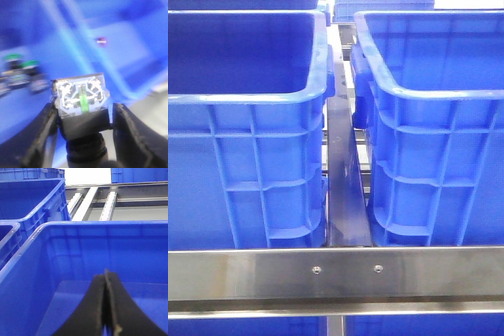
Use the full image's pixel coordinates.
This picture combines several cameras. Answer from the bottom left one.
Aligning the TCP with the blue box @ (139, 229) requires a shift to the right.
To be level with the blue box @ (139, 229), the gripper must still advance 33 cm.
